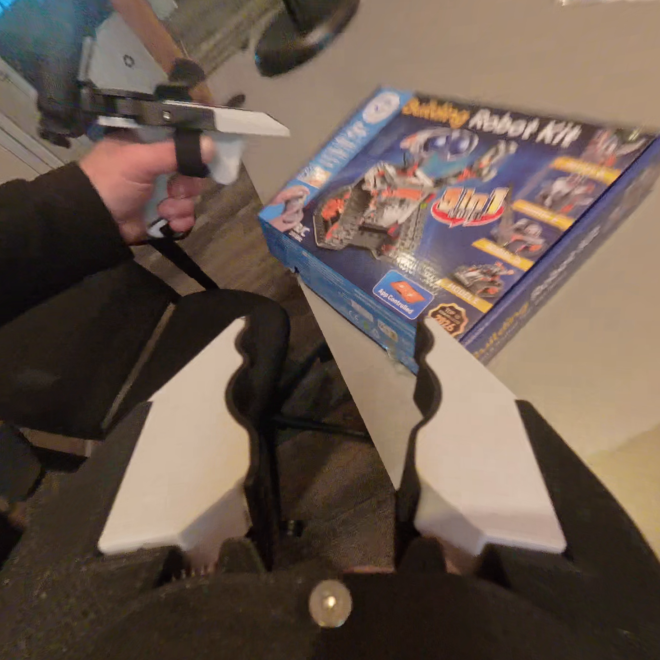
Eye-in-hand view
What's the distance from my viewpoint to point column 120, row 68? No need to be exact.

About 346 cm

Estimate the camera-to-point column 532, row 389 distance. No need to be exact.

About 28 cm

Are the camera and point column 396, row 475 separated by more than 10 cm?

Yes

